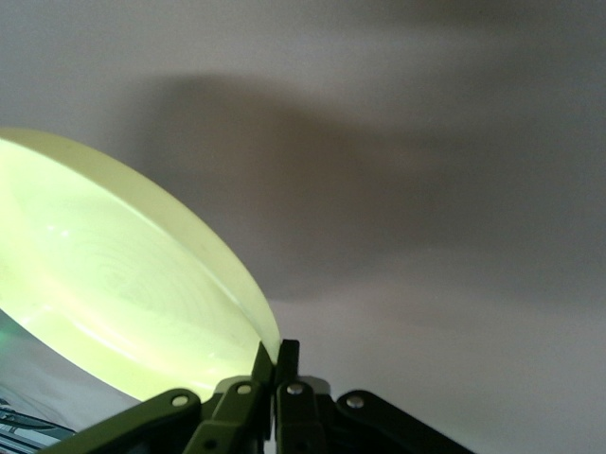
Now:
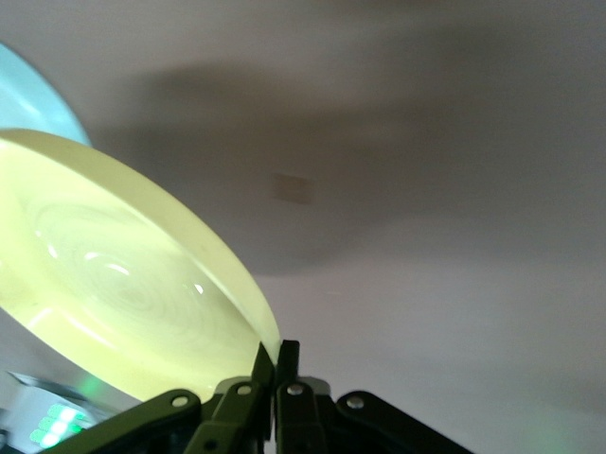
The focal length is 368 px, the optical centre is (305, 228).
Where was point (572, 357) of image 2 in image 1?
hidden
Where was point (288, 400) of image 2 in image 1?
on the gripper
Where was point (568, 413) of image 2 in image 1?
hidden
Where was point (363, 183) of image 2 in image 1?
hidden
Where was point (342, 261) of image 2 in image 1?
hidden
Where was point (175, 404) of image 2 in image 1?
on the gripper
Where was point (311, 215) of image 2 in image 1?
hidden
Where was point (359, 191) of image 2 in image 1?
hidden
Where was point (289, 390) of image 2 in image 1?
on the gripper
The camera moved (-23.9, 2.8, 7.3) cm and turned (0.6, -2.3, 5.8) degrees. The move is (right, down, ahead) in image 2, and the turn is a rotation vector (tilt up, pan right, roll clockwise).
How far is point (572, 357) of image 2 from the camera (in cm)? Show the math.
Same point in image 1: hidden, so can't triangulate
Depth by eye ≈ 30.6 cm
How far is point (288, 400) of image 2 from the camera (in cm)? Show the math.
Same point in image 1: it moves with the camera, so can't triangulate
Depth by eye ≈ 11.1 cm
